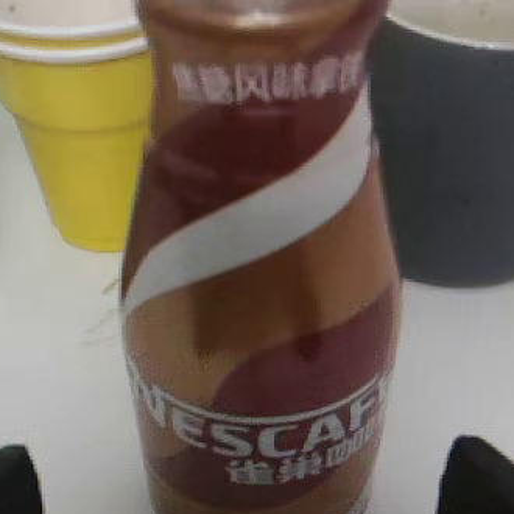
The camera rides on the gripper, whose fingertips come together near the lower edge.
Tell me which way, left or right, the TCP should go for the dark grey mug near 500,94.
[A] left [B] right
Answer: [B] right
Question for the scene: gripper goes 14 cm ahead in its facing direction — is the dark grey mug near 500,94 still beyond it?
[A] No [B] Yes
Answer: [A] No
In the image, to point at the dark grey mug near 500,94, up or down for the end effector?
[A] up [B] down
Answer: [A] up
